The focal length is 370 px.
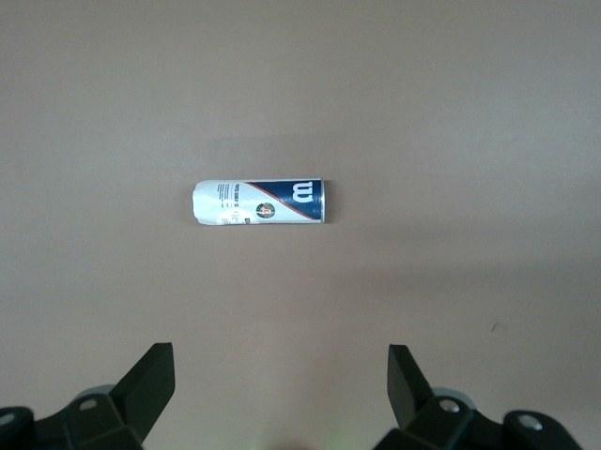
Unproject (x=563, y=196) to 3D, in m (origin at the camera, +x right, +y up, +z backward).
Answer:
(0.465, 0.058, -0.644)

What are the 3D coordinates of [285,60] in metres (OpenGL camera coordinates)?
(-0.031, 0.287, -0.616)

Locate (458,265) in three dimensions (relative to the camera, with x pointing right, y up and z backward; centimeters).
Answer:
(28.3, -6.7, -66.1)

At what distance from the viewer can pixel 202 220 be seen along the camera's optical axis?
593 millimetres

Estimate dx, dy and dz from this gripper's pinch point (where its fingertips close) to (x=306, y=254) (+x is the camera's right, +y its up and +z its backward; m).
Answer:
(0.016, 0.016, -0.495)

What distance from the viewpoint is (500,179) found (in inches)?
25.23

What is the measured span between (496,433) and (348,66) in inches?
24.23

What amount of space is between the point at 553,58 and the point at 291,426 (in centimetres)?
81.4

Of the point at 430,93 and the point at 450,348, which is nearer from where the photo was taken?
the point at 430,93

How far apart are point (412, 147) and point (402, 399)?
565mm

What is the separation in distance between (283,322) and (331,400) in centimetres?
18.1

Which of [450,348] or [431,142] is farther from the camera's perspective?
[450,348]

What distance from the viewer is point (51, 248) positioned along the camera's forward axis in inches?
25.96

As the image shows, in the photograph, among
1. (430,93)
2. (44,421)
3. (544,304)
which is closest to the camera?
(44,421)

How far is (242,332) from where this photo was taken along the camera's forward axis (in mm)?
679

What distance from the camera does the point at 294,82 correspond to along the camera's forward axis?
0.62m

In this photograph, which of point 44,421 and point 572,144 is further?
point 572,144

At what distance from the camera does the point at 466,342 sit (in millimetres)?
680

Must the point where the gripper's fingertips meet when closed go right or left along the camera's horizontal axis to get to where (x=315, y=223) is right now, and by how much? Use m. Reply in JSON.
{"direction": "right", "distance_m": 0.033}

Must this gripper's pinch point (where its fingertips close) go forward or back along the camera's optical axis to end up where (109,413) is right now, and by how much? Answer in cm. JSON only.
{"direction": "back", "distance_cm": 6.4}

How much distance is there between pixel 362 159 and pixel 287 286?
264 millimetres

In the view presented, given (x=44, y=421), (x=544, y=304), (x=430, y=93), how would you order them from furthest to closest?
(x=544, y=304) → (x=430, y=93) → (x=44, y=421)

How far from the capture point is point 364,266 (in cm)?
66.2

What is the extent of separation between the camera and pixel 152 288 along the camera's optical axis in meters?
0.67

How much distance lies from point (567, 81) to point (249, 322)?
703 mm

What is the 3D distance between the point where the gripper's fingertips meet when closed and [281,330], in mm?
530

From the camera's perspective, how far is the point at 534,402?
696 millimetres
